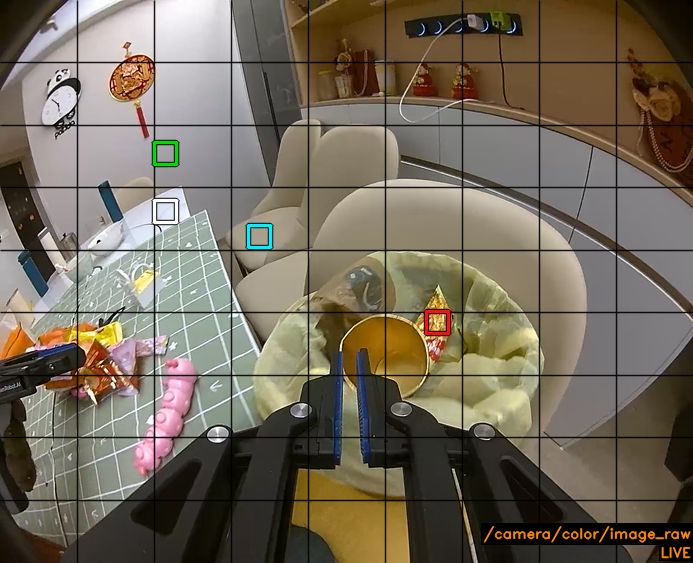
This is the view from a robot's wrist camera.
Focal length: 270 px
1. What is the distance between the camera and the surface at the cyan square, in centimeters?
116.9
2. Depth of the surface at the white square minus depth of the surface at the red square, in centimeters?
49.3
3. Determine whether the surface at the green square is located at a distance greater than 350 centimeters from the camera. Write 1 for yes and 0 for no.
0
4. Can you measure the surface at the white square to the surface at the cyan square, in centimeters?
47.4
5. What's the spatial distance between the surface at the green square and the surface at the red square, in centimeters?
210.7
